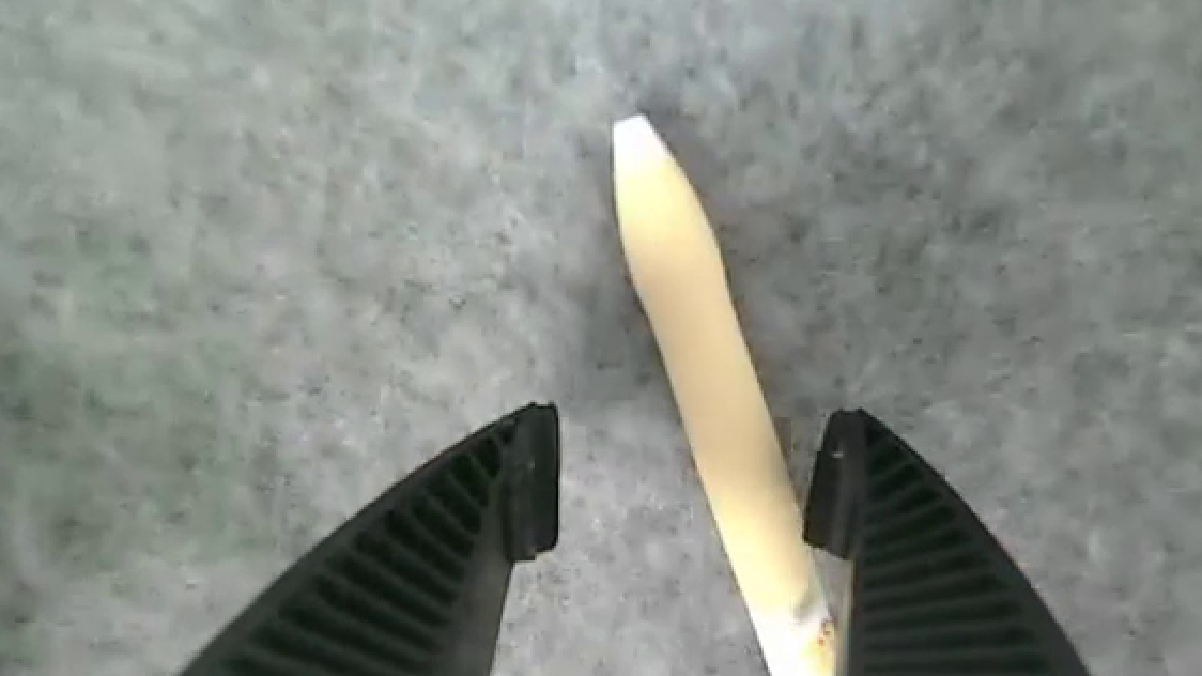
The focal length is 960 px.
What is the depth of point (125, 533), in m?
0.137
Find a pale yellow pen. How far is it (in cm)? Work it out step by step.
Location: (694, 313)
Opposite edges: (695, 464), (776, 439)
Apparent span = √((776 − 695)² + (464 − 439)²) = 85 px
Real span ≈ 1.2 cm
Distance = focal length × real span / apparent span = 960 × 1.2 / 85 = 13.6 cm
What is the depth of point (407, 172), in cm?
12.2
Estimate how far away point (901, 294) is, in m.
0.128
